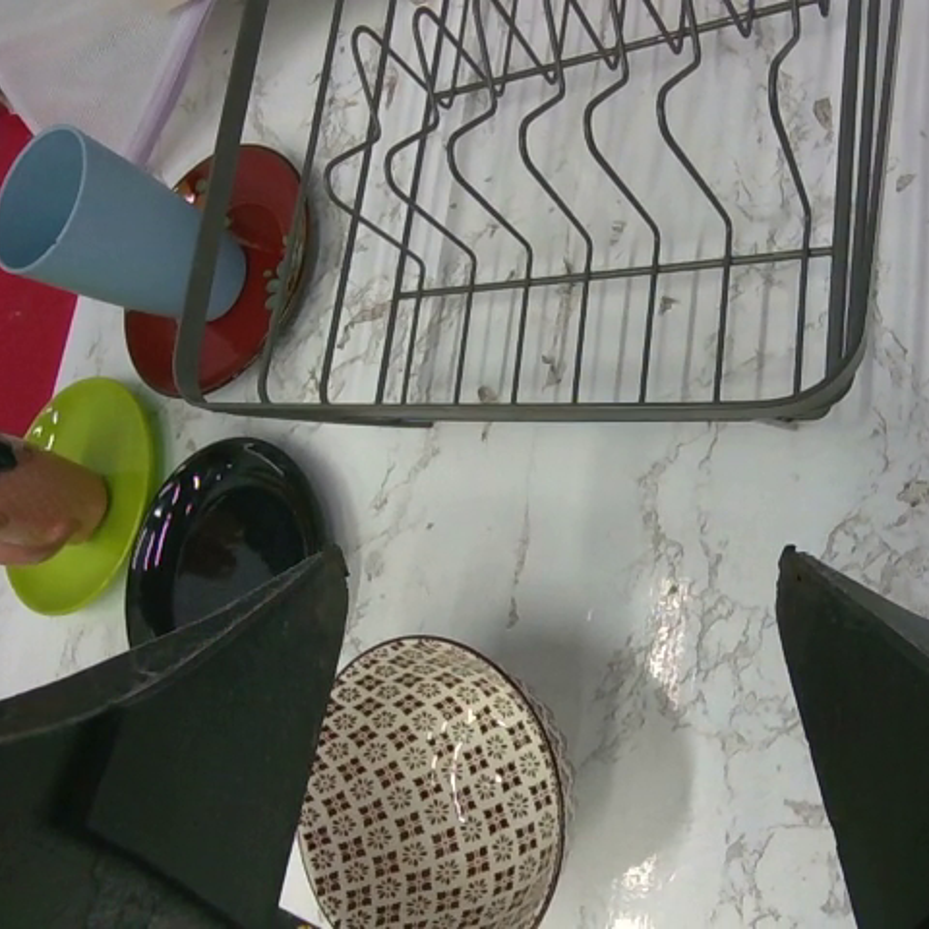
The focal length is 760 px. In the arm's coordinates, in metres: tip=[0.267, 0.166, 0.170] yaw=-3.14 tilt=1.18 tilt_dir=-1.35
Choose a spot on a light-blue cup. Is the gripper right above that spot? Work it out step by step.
Light-blue cup: at (84, 223)
Going straight down, the gripper lands at: (756, 615)
Gap right in the picture ~ -0.275 m
Gap up in the picture ~ 0.183 m
Picture right, in the arm's axes = (cos(yaw), sin(yaw)) = (cos(-3.14), sin(-3.14)) = (-1.000, -0.002)
Picture up, in the arm's axes = (-sin(yaw), cos(yaw)) = (0.002, -1.000)
Move = gap right * picture right + gap up * picture up = -0.275 * (-1.000, -0.002) + 0.183 * (0.002, -1.000) = (0.275, -0.182) m
New position = tip + move = (0.267, 0.166) + (0.275, -0.182) = (0.542, -0.016) m
Distance to move = sqrt(0.275**2 + (-0.182)**2) = 0.330 m
Lined up (within 0.02 m)? 0.330 >= 0.02, so no
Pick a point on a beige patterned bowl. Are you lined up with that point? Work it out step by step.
Beige patterned bowl: at (432, 827)
Going straight down, the gripper lands at: (756, 615)
Gap right in the picture ~ -0.097 m
Gap up in the picture ~ -0.070 m
Picture right, in the arm's axes = (cos(yaw), sin(yaw)) = (cos(-3.14), sin(-3.14)) = (-1.000, -0.002)
Picture up, in the arm's axes = (-sin(yaw), cos(yaw)) = (0.002, -1.000)
Move = gap right * picture right + gap up * picture up = -0.097 * (-1.000, -0.002) + (-0.070) * (0.002, -1.000) = (0.097, 0.070) m
New position = tip + move = (0.267, 0.166) + (0.097, 0.070) = (0.364, 0.236) m
Distance to move = sqrt(0.097**2 + 0.070**2) = 0.120 m
Lined up (within 0.02 m)? 0.120 >= 0.02, so no
